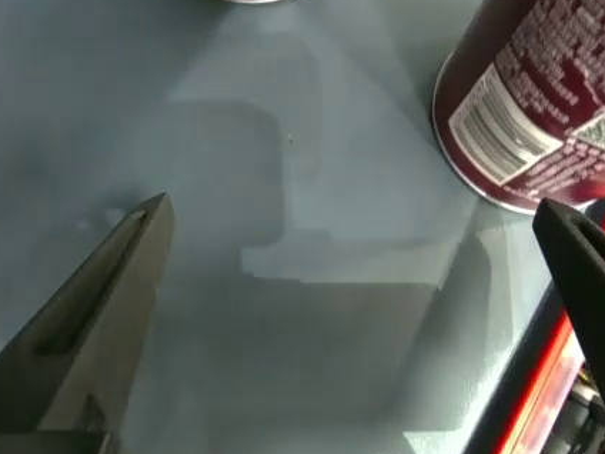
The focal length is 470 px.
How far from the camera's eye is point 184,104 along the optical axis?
0.515ft

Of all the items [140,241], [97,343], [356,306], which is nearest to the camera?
[97,343]

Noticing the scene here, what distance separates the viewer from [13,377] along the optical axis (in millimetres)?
74

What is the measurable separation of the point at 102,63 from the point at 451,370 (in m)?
0.153

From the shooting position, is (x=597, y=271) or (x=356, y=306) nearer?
(x=597, y=271)

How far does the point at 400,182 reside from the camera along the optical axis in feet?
0.485

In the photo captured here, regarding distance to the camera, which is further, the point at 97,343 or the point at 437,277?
the point at 437,277

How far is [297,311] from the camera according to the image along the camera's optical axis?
0.140 metres

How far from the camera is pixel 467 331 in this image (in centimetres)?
13.6

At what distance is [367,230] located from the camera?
14.5cm

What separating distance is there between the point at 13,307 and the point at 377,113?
0.130 metres

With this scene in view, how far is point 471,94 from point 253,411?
108 millimetres

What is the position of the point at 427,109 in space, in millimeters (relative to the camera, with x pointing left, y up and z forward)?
(-42, 39, 153)

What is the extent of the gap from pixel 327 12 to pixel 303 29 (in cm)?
1.0

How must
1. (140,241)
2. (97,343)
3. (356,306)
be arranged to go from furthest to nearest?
(356,306) > (140,241) > (97,343)

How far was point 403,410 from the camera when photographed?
0.433 ft

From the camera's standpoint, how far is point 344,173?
5.87 inches

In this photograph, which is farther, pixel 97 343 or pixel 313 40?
pixel 313 40

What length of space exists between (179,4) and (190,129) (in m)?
0.048

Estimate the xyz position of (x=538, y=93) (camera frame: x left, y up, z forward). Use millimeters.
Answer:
(-51, 29, 98)

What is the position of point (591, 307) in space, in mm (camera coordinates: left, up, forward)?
(-62, -17, 95)

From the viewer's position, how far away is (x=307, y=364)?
0.137m

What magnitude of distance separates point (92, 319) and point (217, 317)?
2.29 inches
